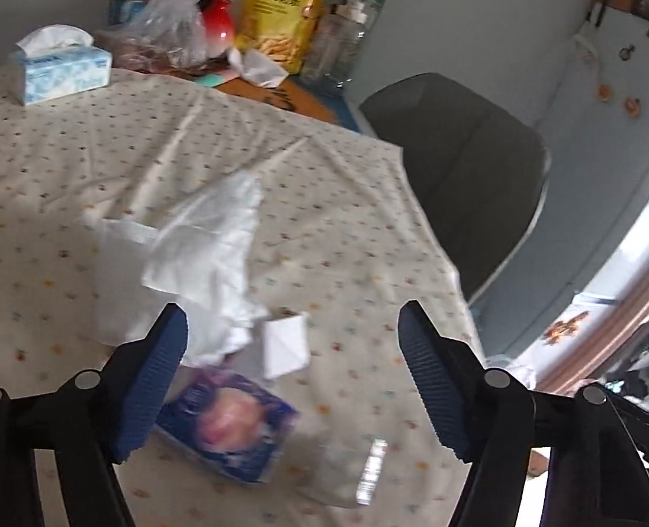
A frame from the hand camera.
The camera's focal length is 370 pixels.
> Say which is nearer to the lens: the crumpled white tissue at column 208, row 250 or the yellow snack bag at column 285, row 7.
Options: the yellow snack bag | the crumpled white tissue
the crumpled white tissue
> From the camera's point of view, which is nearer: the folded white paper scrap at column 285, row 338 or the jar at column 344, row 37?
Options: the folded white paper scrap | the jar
the folded white paper scrap
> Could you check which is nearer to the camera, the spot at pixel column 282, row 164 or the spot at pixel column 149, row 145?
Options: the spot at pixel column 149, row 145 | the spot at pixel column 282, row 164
the spot at pixel column 149, row 145
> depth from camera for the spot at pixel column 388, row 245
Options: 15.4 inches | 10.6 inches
15.4 inches
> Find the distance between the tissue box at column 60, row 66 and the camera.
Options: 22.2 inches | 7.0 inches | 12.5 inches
12.5 inches
